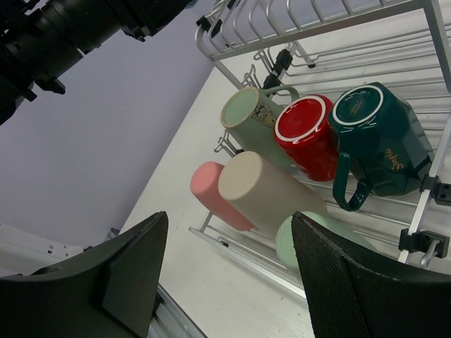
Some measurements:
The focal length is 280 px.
- Between the claim that the pink cup @ 206,177 is further left than the red cup @ 301,129 and the claim that the red cup @ 301,129 is further left than the pink cup @ 206,177, which is mistaken, the first claim or the second claim?
- The second claim
- Suppose the planner flips the frame vertically. Which side, left or right, holds the dark teal cup @ 384,146?
- Right
- If the pink cup @ 206,177 and the dark teal cup @ 384,146 swapped places, would the pink cup @ 206,177 look bigger to the camera afterward?
- Yes
- In this photo, which way should my eyes move to go from the pink cup @ 206,177 to the dark teal cup @ 384,146, right or left?
- Right
- Using a camera frame where z increases straight out from the lens, is the z value of the dark teal cup @ 384,146 smaller than that of the mint green cup @ 249,115?
- Yes
- If the screen darkens row by row starting at the bottom, which of the pink cup @ 206,177 or the mint green cup @ 249,115 goes dark first?
- The pink cup
